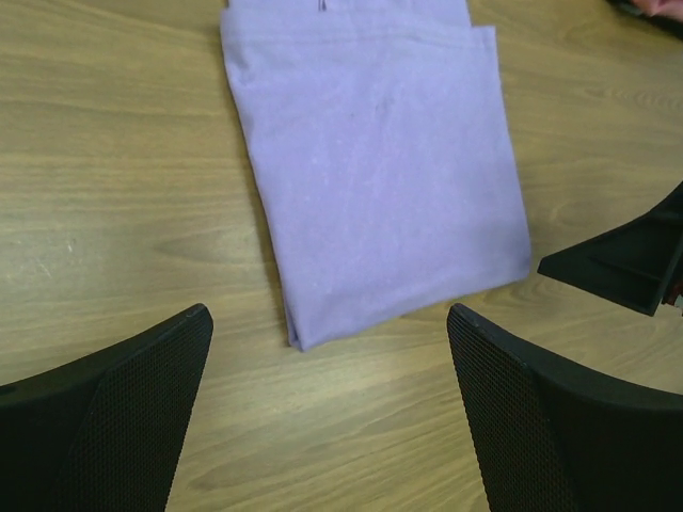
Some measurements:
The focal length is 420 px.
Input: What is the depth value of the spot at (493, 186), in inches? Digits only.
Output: 14.1
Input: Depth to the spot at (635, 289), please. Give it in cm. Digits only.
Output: 27.5
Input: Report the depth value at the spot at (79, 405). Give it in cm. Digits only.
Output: 7.7
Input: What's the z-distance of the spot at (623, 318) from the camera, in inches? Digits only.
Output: 18.6
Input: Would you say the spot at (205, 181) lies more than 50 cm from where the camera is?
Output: No.
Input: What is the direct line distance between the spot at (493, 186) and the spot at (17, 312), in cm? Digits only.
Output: 33.9
